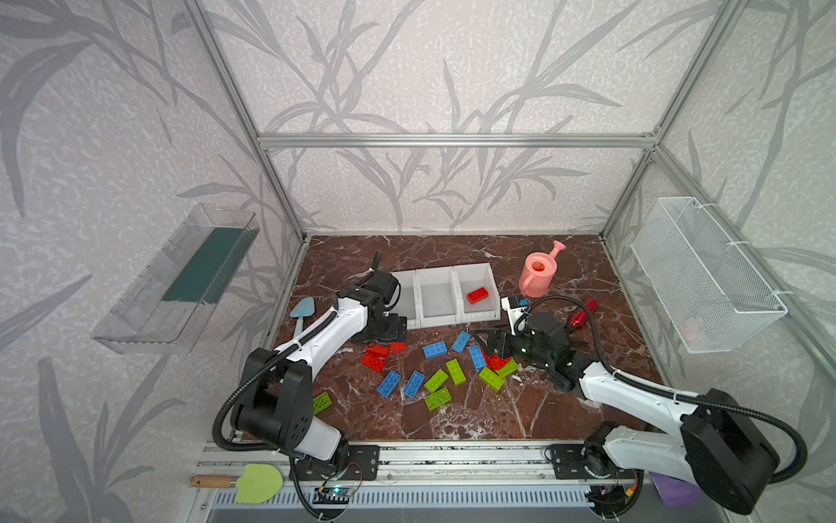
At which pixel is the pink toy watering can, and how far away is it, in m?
(536, 276), 0.972 m
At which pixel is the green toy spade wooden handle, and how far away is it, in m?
(257, 484), 0.723 m
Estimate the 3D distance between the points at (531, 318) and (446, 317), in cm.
33.2
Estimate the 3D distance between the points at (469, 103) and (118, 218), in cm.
82.4
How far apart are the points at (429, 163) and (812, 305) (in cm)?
94.2
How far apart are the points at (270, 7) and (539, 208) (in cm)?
97.0
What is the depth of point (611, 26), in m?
0.77
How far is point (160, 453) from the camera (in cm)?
65.9
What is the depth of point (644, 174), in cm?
103.0
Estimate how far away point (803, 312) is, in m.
0.59
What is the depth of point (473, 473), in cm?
74.1
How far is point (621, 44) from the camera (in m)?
0.80
